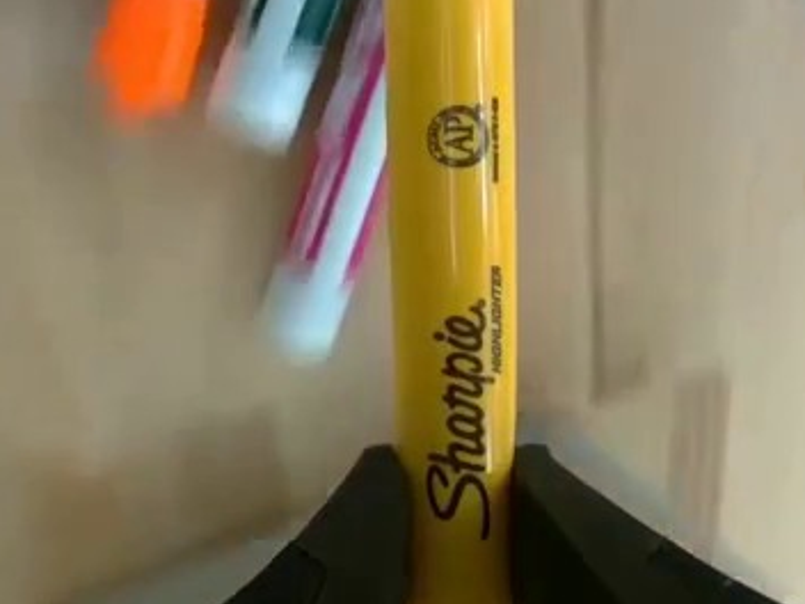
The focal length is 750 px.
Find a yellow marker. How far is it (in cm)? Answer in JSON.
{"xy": [449, 1], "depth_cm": 9.1}
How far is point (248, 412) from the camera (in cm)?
18.8
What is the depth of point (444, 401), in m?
0.094
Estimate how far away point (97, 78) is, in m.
0.150
